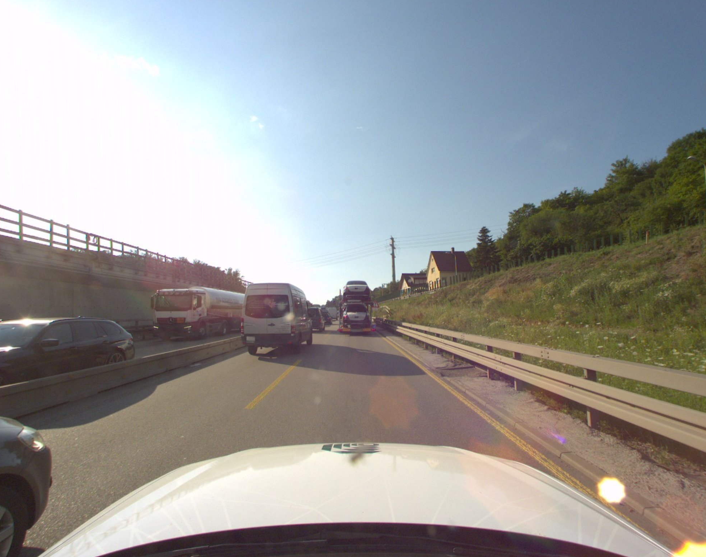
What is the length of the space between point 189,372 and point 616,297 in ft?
62.0

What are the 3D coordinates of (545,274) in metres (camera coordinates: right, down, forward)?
(13.11, -0.16, 24.33)

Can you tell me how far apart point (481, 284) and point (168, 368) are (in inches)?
1266

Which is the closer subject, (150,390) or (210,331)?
(150,390)

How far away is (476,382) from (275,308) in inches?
275

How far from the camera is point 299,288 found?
14651 millimetres

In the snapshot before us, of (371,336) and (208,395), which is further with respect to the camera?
(371,336)

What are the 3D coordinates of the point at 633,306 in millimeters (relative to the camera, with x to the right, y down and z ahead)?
(12160, 1261, 15428)

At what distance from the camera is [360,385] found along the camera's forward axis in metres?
7.37

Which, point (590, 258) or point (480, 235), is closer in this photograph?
point (590, 258)

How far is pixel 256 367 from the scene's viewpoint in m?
9.60

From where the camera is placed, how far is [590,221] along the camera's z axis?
46284 mm

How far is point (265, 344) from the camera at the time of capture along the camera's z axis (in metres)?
11.6

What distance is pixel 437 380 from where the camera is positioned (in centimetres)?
754

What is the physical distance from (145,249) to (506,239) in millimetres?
71482

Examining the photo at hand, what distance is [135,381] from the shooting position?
7801 millimetres

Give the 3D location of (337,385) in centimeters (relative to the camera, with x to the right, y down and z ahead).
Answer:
(-34, 225, 725)

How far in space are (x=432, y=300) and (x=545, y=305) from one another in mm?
23088

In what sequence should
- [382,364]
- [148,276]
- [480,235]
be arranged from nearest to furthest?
1. [382,364]
2. [148,276]
3. [480,235]

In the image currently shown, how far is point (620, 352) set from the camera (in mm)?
8929

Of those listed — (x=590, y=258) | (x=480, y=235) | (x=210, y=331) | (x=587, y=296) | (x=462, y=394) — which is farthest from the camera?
(x=480, y=235)

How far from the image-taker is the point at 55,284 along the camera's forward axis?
19168 mm

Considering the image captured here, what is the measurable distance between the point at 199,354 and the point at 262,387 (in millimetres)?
5296
